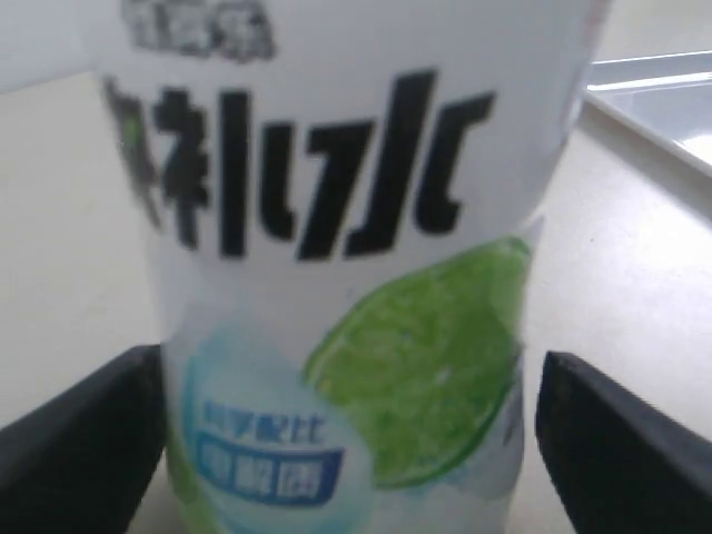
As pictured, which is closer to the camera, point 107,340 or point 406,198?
point 406,198

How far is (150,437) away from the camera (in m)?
0.096

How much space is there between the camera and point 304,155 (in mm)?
48

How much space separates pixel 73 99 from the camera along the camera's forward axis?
0.321 metres

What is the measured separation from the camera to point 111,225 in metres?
0.217

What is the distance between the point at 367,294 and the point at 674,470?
47 millimetres

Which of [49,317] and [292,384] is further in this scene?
[49,317]

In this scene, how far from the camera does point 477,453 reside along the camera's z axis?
0.080 metres

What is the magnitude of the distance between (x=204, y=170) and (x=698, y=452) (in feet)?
0.234

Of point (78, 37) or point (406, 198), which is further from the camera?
point (78, 37)

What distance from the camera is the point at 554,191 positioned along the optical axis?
0.773 ft

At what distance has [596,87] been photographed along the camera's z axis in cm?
32.7

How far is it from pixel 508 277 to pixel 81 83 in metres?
0.346

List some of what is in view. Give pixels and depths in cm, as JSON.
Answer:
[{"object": "tray", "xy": [656, 94], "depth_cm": 32.2}, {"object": "bottle", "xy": [346, 256], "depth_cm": 5.5}]

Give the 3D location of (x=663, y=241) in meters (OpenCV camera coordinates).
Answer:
(0.116, 0.000, 0.208)

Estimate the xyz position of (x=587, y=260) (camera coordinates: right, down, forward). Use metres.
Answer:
(0.084, 0.007, 0.199)

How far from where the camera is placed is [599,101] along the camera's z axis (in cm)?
29.2
